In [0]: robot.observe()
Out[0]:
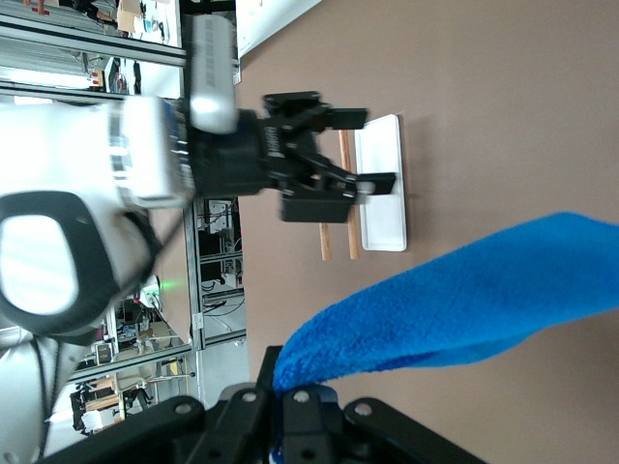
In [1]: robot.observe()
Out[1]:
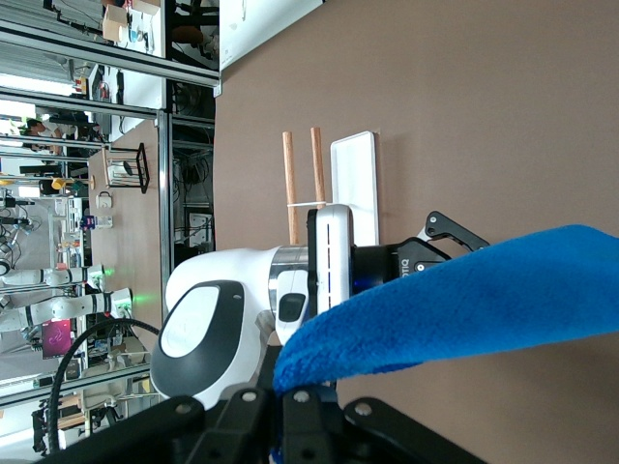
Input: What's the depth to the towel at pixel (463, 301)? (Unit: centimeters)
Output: Roughly 13.3 cm.
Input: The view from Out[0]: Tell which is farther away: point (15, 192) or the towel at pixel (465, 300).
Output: Point (15, 192).
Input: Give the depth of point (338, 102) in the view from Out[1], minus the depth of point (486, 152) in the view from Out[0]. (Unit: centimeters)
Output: 18.9 cm.
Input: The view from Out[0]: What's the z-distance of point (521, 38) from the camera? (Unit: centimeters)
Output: Roughly 47.8 cm.
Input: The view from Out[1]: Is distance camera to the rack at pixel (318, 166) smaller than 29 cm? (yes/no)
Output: No.
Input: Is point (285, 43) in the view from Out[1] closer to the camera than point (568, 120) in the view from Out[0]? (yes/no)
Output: No.
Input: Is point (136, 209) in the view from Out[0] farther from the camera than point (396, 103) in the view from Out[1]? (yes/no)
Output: No.
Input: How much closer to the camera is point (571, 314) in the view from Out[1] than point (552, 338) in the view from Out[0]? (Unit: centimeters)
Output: 34.6 cm.
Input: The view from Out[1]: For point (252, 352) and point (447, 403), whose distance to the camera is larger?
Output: Point (447, 403).
